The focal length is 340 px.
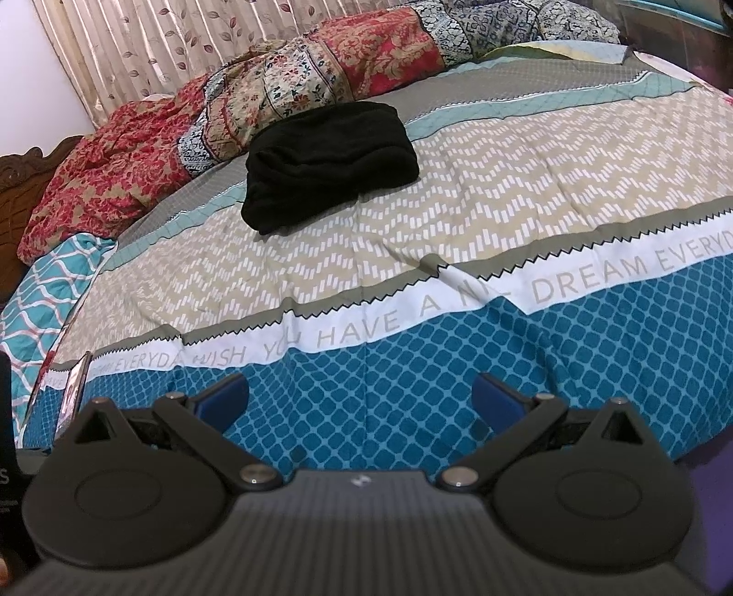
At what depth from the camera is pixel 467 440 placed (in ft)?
0.536

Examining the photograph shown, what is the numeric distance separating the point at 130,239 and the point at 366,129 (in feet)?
2.112

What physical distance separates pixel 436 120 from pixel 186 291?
0.417m

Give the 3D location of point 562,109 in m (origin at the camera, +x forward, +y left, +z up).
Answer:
(0.369, -0.287, 0.261)

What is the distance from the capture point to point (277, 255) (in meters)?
0.365

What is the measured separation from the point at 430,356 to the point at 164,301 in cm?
34.4

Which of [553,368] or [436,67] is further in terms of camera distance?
[436,67]

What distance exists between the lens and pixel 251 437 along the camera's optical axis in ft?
0.687

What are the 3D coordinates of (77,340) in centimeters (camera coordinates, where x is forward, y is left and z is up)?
(46.8, 51.8, -8.5)

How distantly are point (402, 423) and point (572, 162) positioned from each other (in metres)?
0.299

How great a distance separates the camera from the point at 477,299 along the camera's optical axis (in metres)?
0.220

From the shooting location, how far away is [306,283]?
0.317m

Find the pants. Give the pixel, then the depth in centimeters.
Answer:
(330, 160), 36.7 centimeters

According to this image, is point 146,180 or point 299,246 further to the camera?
point 146,180

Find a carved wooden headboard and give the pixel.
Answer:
(26, 164)

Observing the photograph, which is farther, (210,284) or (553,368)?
(210,284)

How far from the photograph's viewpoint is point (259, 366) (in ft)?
0.883

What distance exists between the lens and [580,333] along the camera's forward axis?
174 millimetres

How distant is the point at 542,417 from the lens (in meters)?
0.074
